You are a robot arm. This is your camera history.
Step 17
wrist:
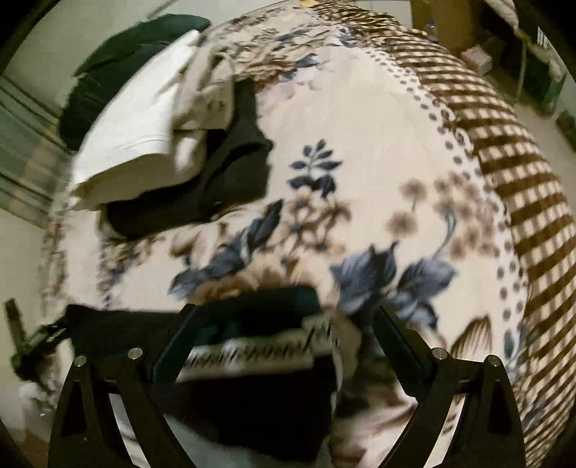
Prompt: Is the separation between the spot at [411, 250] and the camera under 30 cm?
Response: yes

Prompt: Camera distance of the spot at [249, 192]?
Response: about 23.2 cm

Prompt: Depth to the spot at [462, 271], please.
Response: about 14.9 cm

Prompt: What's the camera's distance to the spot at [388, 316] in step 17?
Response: about 9.4 cm

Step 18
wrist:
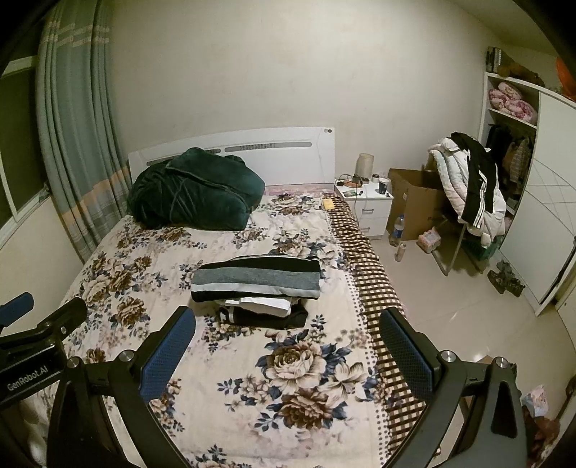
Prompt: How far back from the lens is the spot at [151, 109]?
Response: about 128.2 cm

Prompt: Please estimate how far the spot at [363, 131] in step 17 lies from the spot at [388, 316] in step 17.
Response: about 20.9 cm

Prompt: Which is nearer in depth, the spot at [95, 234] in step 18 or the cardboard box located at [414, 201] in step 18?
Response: the spot at [95, 234] in step 18

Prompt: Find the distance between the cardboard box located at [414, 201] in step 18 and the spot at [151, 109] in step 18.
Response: about 226.8 cm

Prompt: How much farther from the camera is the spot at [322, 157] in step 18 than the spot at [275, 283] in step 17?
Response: 143.2 cm

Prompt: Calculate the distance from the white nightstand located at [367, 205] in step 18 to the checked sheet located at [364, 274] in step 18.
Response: about 89.3 cm

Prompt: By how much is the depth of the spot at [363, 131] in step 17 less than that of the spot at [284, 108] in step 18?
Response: 121.5 cm

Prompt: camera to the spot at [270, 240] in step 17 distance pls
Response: about 21.9 cm

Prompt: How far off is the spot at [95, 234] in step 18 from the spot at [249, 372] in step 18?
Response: about 149.9 cm

